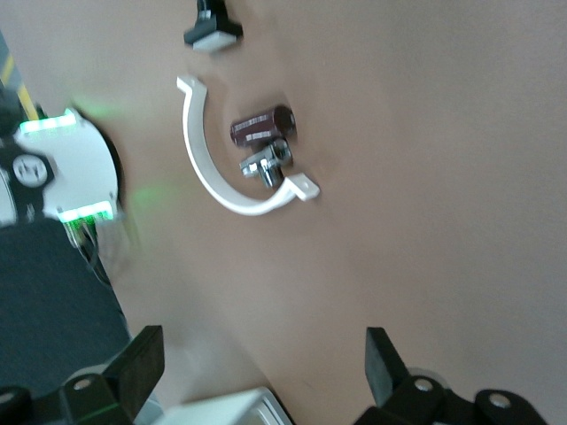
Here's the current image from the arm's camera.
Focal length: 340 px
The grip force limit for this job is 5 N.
<question>Say which is more distant from the camera: the spot at (280,116) or the spot at (274,195). Answer in a sentence.</question>
<answer>Of the two, the spot at (280,116) and the spot at (274,195), the farther is the spot at (274,195).</answer>
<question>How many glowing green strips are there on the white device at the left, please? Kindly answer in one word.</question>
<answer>Two</answer>
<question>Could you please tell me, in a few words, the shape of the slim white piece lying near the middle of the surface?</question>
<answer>A curved C shape</answer>
<question>Tell me the distance between the camera and the spot at (212,27). Answer in a sentence.</question>
<answer>Seen from the camera, the spot at (212,27) lies at a depth of 30.9 cm.</answer>
<question>Need to know the nearer one: the dark cylinder at (262,126) or the spot at (105,31). Answer in a sentence.</question>
<answer>Comparing how far the dark cylinder at (262,126) and the spot at (105,31) are from the camera, the nearer is the dark cylinder at (262,126).</answer>
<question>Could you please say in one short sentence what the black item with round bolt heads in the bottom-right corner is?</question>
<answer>It is part of the robot's gripper.</answer>
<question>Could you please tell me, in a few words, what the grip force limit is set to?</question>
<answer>5 N</answer>
